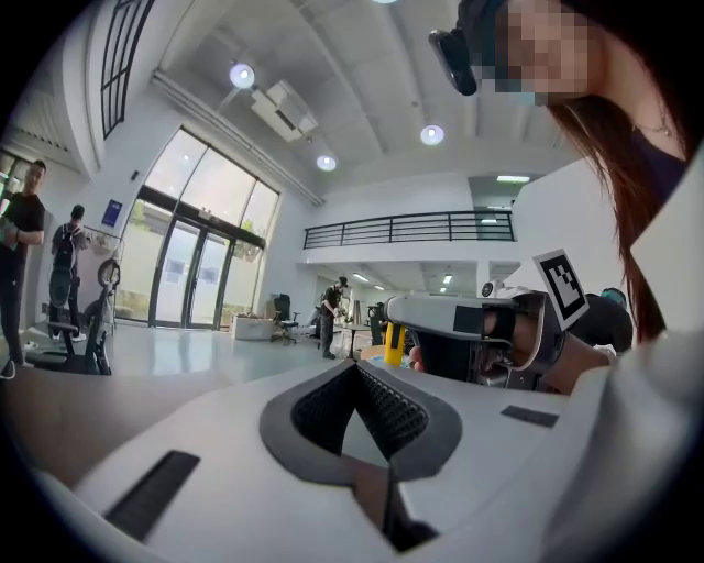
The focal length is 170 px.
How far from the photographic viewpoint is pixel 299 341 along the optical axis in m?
4.104

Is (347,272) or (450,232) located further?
(347,272)

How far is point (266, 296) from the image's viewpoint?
412.0cm

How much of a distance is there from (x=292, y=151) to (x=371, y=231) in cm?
354.2

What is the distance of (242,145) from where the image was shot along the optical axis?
9.323ft

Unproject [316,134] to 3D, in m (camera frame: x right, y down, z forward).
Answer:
(-1.002, -3.972, 3.619)

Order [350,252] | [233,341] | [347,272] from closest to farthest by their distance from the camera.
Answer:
[233,341] → [350,252] → [347,272]

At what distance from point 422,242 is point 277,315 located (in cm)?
362.6

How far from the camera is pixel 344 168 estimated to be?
197.21 inches

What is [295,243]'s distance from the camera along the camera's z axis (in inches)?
193.06

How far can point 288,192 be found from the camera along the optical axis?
4.560 meters

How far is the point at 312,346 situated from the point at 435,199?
4.696m

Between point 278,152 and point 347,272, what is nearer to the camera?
point 278,152

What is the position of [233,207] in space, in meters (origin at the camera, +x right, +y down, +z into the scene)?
(-2.906, -1.775, 3.349)

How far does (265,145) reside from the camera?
11.013ft

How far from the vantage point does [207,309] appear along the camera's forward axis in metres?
2.991

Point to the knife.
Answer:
[392, 342]

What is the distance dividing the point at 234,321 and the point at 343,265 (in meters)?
3.222
